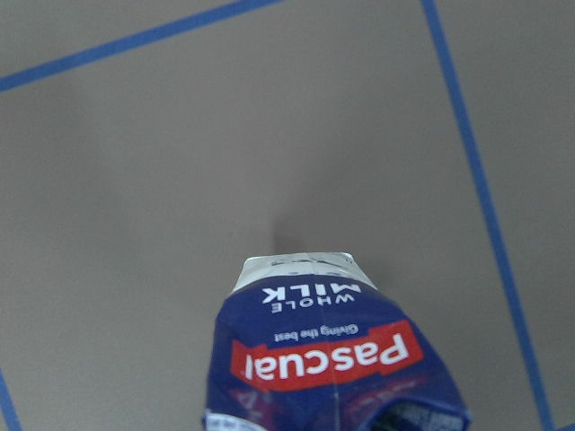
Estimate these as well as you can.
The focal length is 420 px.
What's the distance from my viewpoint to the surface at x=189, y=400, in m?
0.330 m
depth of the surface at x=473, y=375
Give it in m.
0.336 m
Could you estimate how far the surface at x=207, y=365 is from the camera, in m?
0.329 m
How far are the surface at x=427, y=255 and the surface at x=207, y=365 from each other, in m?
0.194 m
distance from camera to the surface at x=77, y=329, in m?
0.324 m
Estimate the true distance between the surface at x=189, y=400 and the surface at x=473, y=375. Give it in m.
0.229 m
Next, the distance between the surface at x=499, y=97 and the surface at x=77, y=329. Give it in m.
0.375 m
